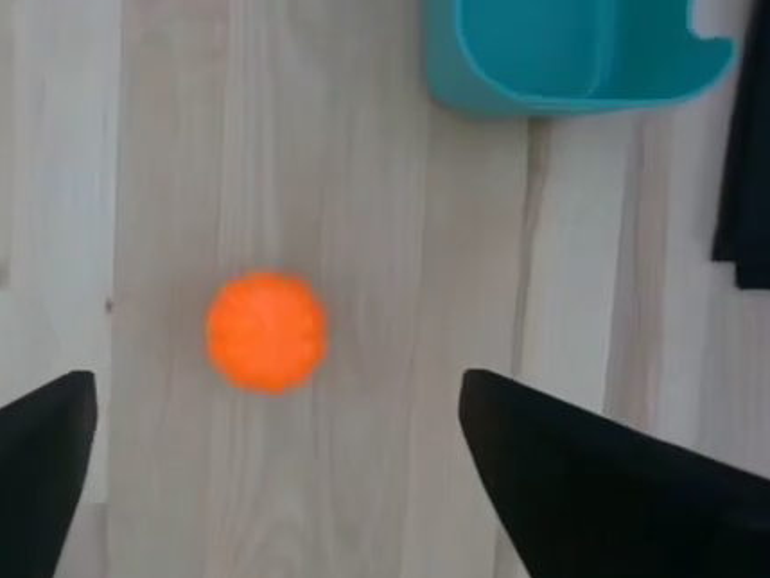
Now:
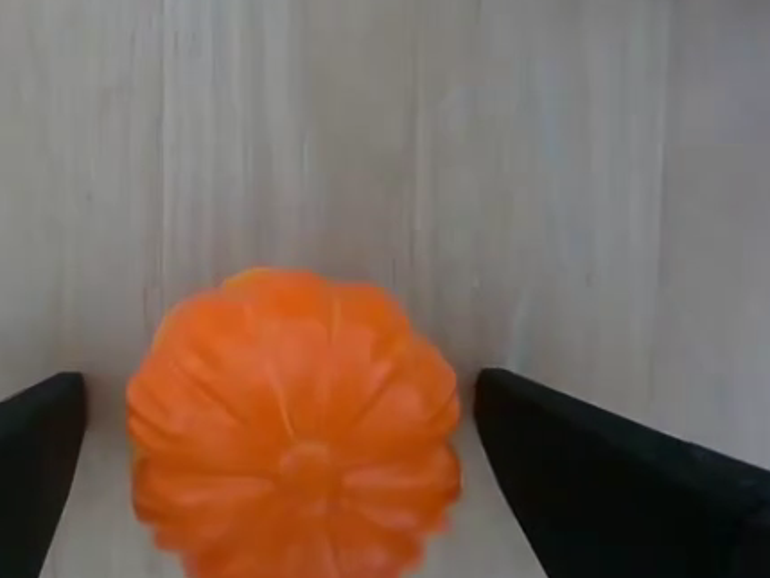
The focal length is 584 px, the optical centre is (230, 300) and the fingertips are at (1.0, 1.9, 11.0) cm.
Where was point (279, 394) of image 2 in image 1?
[267, 317]
